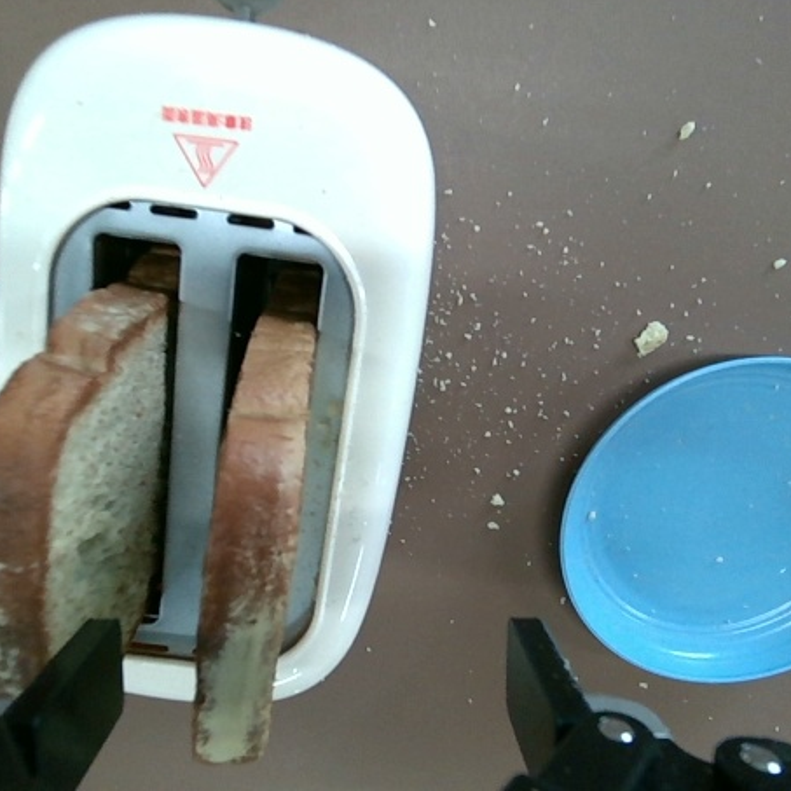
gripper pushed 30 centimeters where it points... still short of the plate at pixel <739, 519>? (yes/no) No.
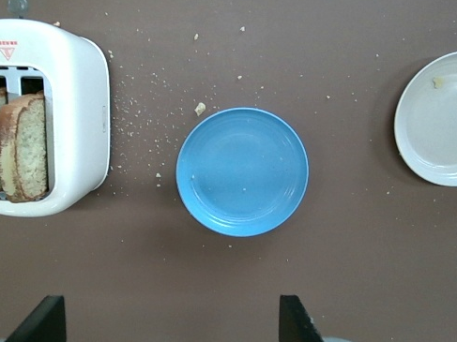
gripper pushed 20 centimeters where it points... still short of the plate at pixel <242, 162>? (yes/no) Yes.
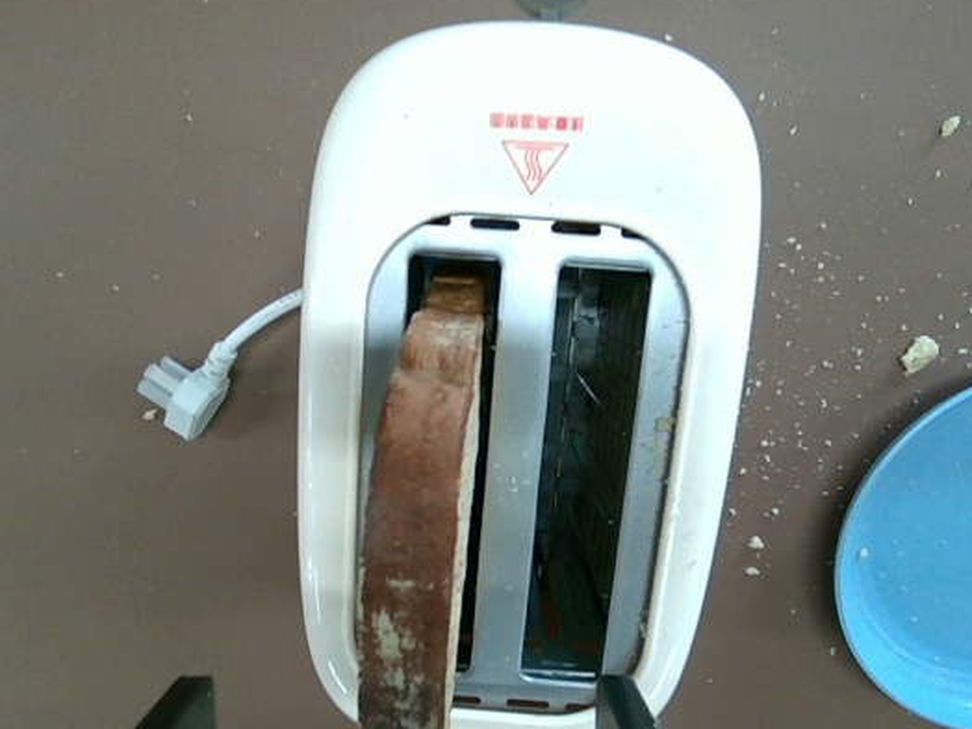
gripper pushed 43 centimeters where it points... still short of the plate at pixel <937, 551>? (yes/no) No.
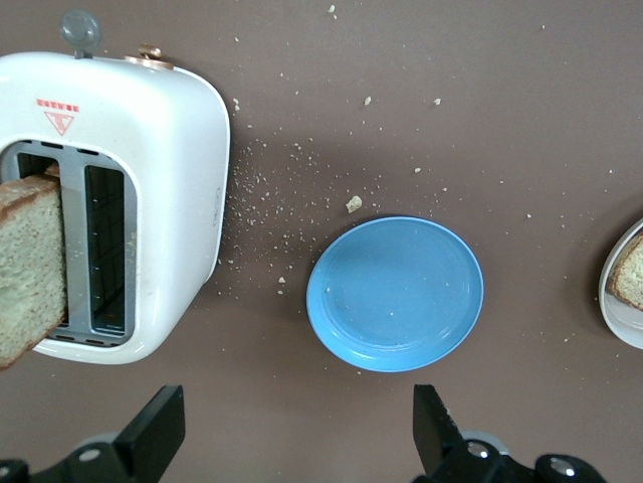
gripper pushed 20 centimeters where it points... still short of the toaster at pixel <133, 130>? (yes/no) No.
